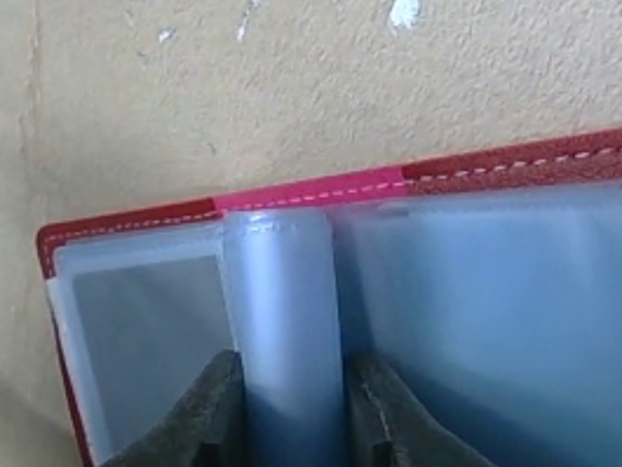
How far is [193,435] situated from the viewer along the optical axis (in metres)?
0.104

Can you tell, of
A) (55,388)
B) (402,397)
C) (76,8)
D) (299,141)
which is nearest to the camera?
(402,397)

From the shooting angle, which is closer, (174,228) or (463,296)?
(463,296)

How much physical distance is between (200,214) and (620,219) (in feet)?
0.290

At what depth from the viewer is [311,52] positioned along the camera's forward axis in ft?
0.484

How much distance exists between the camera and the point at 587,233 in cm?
10.8

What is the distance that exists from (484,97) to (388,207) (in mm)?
20

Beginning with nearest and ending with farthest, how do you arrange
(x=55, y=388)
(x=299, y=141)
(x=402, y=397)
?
(x=402, y=397), (x=299, y=141), (x=55, y=388)

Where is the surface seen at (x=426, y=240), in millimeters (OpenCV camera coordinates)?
(15, 1, 124)

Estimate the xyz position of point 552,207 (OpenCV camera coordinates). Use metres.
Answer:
(0.029, -0.003, 0.111)

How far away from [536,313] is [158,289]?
79mm

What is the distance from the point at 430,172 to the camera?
0.135 metres

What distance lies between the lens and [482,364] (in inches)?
4.79

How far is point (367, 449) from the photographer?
4.29 inches

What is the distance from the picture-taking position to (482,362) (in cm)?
12.2

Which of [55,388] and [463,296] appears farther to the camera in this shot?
[55,388]

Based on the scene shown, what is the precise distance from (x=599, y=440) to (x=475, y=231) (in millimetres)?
30

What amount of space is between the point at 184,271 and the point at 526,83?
7.1 cm

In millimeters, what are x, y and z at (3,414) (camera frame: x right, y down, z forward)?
(-82, 49, 244)

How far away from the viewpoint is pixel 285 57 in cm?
15.1

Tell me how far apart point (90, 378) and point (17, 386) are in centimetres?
5.5

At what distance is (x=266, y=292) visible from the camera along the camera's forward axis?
127 millimetres

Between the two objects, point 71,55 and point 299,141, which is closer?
point 299,141
